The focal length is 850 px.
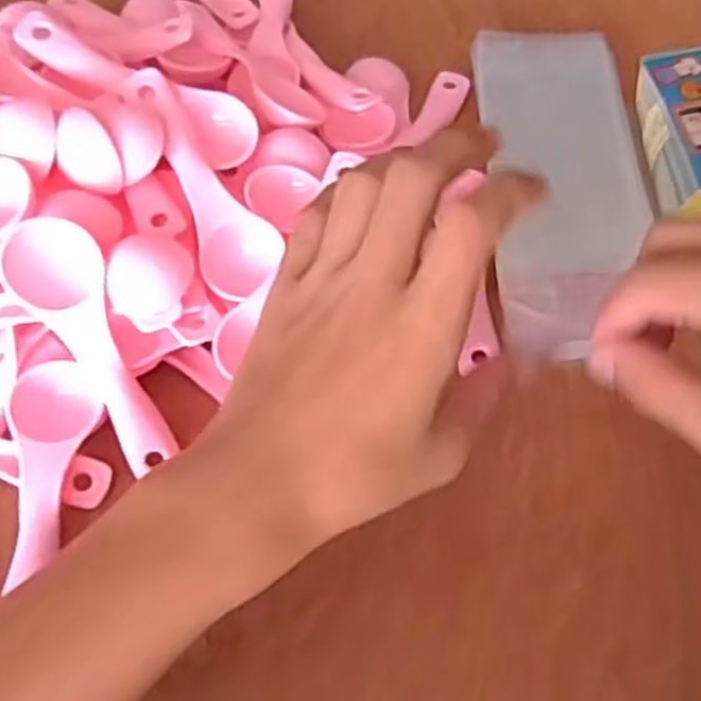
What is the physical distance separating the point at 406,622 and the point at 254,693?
6.3 centimetres

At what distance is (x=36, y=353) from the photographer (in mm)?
406

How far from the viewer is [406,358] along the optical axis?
0.921 feet

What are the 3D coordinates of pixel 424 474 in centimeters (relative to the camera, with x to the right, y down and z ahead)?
(2.7, 4.3, 29.3)

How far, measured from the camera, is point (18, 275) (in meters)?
0.37

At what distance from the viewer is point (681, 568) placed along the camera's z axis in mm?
335

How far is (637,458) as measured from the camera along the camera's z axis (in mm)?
362

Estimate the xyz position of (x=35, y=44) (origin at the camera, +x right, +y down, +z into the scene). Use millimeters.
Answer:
(-136, -137, 436)

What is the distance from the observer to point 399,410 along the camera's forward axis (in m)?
0.28

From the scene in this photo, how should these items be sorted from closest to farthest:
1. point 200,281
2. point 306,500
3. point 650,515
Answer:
point 306,500 → point 650,515 → point 200,281

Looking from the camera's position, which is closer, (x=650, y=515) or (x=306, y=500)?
(x=306, y=500)

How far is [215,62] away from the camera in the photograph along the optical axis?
482mm

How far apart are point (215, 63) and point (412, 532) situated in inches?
10.79

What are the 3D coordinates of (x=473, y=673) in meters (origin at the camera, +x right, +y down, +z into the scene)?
(0.050, 0.129, 0.328)

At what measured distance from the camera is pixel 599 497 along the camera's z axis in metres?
0.36

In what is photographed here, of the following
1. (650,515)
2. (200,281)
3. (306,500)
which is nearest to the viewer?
(306,500)

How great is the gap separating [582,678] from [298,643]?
0.374 feet

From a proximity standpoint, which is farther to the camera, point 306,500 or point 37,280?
point 37,280

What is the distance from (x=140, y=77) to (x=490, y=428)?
0.730 feet

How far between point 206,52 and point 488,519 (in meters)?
0.29

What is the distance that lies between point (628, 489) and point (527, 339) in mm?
85

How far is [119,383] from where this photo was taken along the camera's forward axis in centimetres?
38.2
